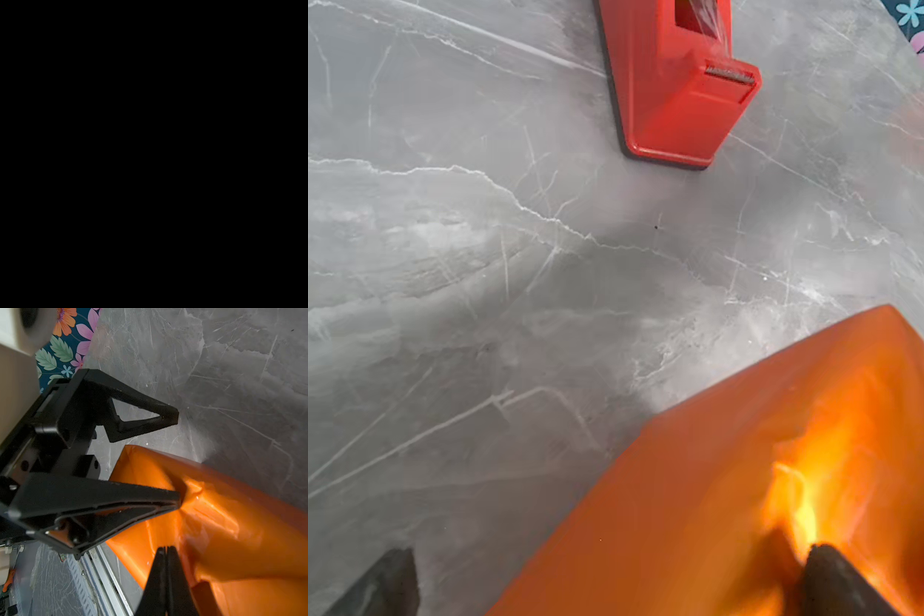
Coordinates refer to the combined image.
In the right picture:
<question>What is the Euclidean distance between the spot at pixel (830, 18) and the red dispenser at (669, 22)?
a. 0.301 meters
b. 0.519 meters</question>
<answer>a</answer>
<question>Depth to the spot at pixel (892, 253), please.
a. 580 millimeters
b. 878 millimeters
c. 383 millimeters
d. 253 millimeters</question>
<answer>c</answer>
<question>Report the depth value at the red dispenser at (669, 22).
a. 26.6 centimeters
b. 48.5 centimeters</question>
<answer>a</answer>
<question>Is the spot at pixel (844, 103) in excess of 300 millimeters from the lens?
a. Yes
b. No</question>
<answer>a</answer>
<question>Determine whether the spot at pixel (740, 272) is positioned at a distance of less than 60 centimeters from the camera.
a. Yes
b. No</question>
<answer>a</answer>
